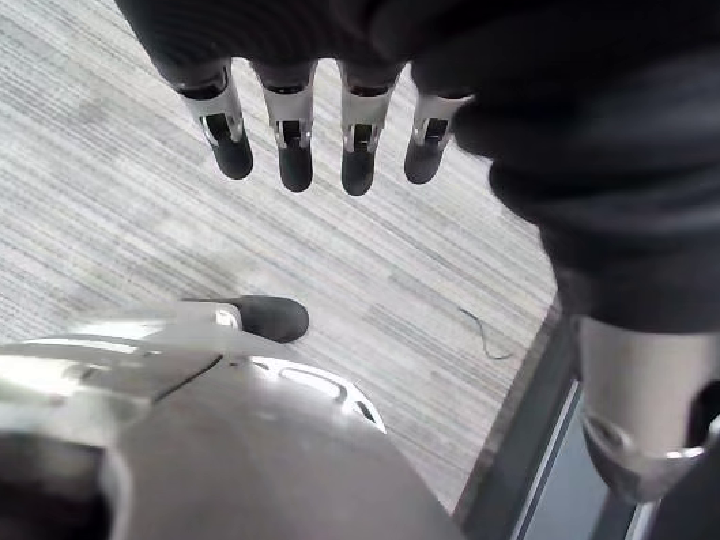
1. what's the gap in depth from point 59,381 to point 176,263
Roughly is fine.
Close to 17 inches.
2. What depth does the camera see point 40,429 at? Roughly is fine.
I'd estimate 3 inches.
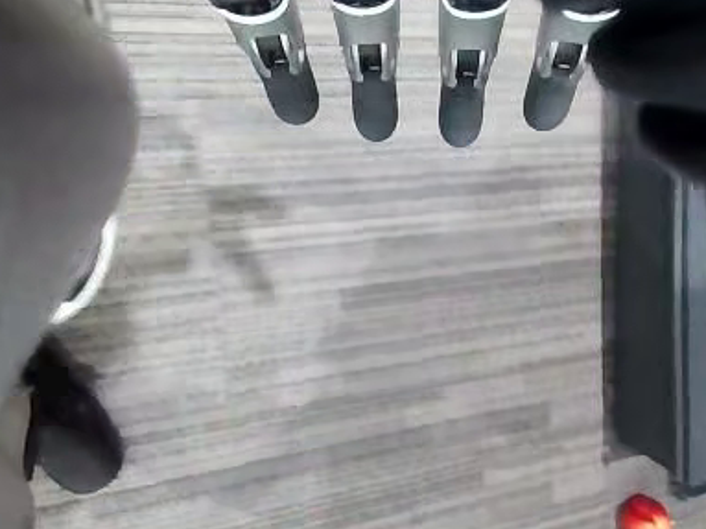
3. what's the gap in depth from point 58,244 to point 574,235
Roughly is fine.
Close to 21 inches.
4. What depth does the camera see point 244,115 at? Roughly is fine.
I'd estimate 23 inches.
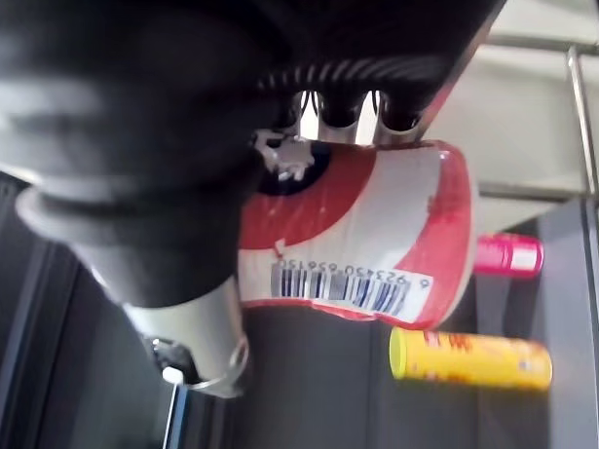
5. what's the gap in depth from point 319,72 to point 499,370
Roughly is fine.
Close to 16 inches.
6. What depth does the camera see point 209,298 at? Roughly is fine.
I'd estimate 3 inches.
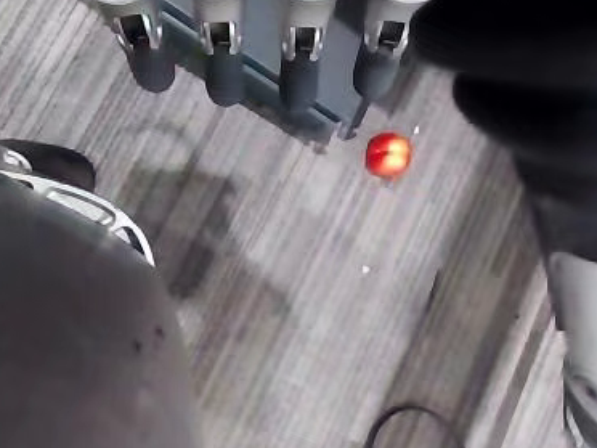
7. what's the gap in depth from point 596,47 to point 535,371
Roughly is fine.
Close to 29 inches.
8. What depth does the camera see point 336,238 at? Roughly is fine.
I'd estimate 26 inches.
